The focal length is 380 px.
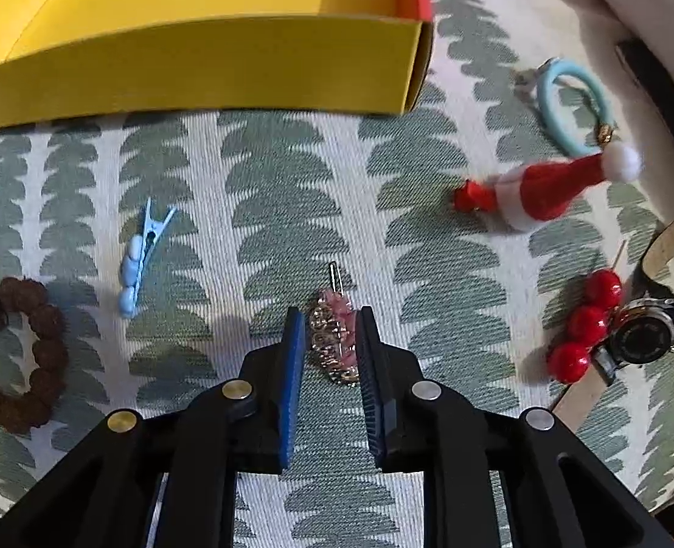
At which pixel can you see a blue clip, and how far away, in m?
(143,253), 0.155 m

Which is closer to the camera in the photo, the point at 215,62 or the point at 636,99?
the point at 215,62

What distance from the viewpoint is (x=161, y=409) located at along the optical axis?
15.5cm

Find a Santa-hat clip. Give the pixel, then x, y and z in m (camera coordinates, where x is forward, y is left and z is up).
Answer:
[544,194], at (0.132, -0.083, 0.029)

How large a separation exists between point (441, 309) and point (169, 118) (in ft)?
0.536

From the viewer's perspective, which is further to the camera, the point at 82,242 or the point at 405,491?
the point at 82,242

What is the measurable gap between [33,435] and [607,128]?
1.241ft

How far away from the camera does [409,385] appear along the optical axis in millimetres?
86

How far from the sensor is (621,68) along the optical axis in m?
0.195

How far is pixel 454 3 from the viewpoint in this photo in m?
0.183

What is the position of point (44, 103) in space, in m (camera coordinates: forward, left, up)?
(0.150, 0.167, 0.091)

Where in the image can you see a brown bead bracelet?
[6, 352]

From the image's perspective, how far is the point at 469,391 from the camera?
0.154 meters

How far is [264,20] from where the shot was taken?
10.9 centimetres

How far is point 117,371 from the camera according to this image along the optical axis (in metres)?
0.158

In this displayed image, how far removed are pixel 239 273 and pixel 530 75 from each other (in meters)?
0.194

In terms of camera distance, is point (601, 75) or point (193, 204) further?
point (601, 75)

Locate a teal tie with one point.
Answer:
[568, 102]

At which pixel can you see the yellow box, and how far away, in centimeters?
(186, 59), 12.8 centimeters

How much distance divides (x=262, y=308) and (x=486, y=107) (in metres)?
0.146

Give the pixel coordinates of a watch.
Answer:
[642,332]

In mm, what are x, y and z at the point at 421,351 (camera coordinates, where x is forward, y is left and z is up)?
(156, -36, -33)

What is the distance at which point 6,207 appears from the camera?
0.173 meters
